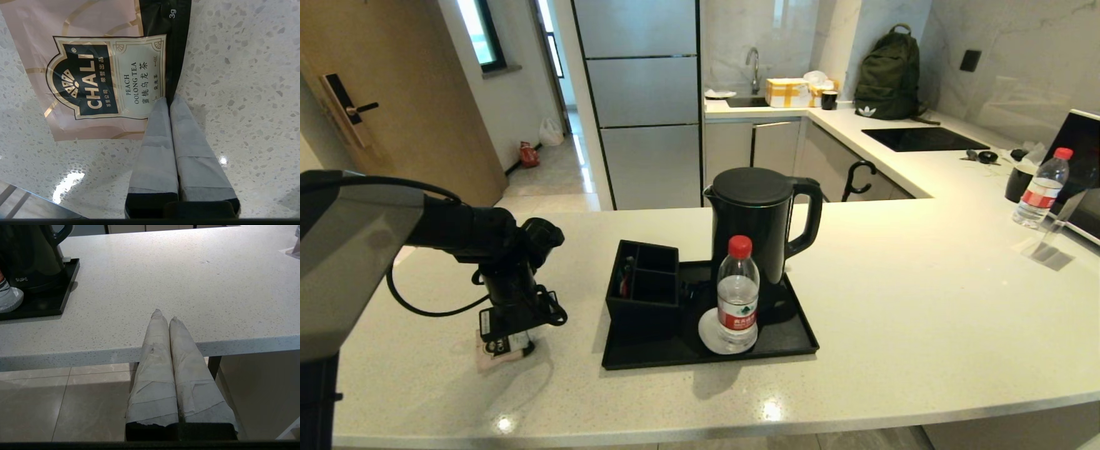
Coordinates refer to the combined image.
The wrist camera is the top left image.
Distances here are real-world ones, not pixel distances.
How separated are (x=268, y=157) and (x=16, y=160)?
0.17 m

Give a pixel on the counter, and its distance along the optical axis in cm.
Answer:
(261, 93), 10.5 cm

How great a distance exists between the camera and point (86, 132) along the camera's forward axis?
13.1 cm

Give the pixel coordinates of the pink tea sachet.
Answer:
[86, 78]

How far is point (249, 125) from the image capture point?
4.57 inches

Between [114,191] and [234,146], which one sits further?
[114,191]

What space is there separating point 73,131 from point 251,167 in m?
0.11

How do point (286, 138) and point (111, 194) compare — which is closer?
point (286, 138)

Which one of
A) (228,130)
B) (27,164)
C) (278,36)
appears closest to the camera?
(278,36)

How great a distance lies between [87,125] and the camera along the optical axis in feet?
0.42

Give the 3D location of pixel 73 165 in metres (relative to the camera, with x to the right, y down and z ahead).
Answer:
(-0.056, 0.039, 0.148)

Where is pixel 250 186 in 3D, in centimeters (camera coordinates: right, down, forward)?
(6.4, 4.7, 12.7)

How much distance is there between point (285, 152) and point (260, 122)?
0.069ft

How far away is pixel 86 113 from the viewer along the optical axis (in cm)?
12.3

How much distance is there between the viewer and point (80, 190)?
153mm

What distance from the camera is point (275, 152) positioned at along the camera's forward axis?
11.4 cm

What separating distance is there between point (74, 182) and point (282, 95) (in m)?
0.15

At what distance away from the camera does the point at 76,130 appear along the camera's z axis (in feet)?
0.43

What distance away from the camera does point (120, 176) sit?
0.15 m
